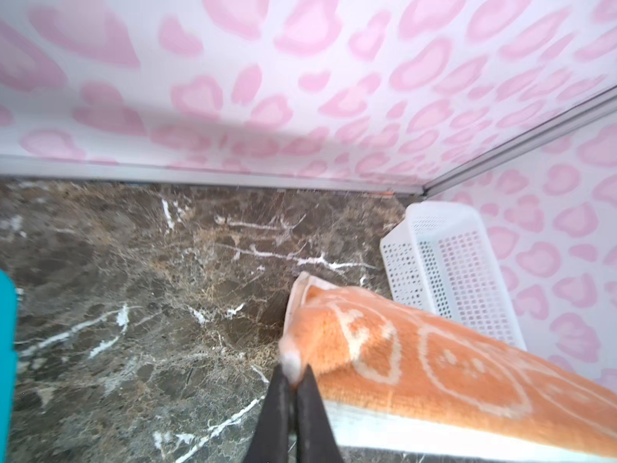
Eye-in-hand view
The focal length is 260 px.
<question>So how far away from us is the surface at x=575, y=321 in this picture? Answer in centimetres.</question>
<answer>~55.5 cm</answer>
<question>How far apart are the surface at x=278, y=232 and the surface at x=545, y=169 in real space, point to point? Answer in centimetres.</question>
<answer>~57.1 cm</answer>
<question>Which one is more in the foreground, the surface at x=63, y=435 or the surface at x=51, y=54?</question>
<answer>The surface at x=51, y=54</answer>
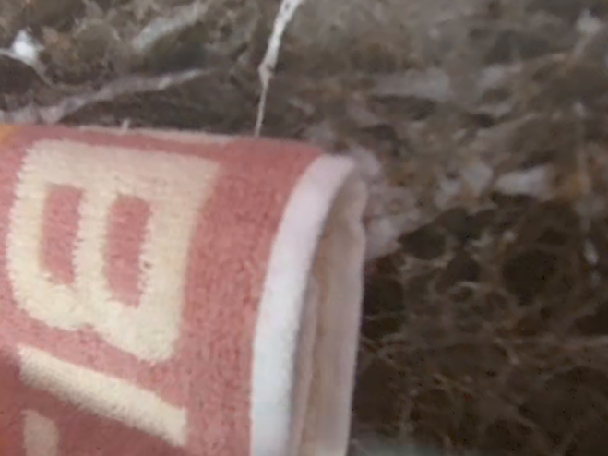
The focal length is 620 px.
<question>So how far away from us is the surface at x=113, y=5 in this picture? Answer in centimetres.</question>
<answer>~13.0 cm</answer>
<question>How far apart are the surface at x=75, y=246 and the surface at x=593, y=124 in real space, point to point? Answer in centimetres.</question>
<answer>~8.4 cm</answer>
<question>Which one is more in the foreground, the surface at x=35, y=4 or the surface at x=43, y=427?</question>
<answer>The surface at x=43, y=427</answer>
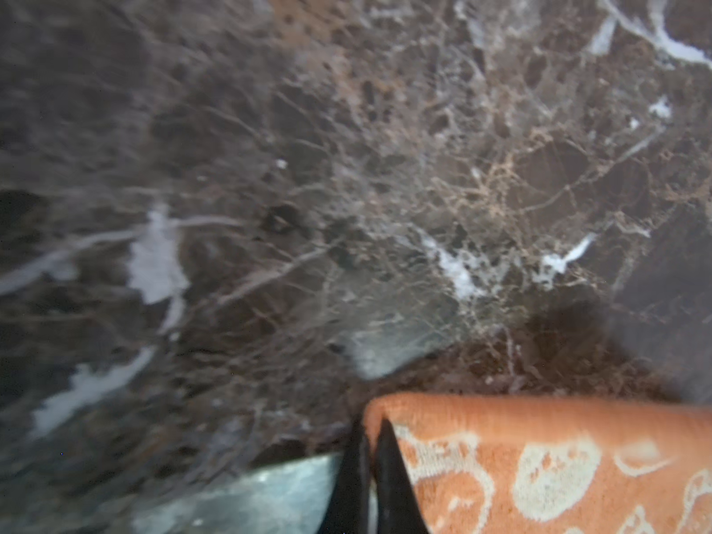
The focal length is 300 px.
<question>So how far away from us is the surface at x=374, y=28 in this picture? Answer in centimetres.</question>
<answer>~7.9 cm</answer>
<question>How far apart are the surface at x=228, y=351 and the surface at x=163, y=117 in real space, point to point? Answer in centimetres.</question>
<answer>~5.5 cm</answer>
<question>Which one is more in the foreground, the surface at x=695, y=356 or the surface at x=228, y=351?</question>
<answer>The surface at x=228, y=351</answer>
